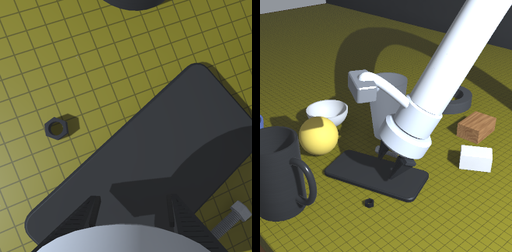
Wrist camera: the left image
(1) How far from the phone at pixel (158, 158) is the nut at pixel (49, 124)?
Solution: ~7.3 cm
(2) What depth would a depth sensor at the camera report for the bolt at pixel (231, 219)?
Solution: ~15.5 cm
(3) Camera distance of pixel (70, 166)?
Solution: ~15.8 cm
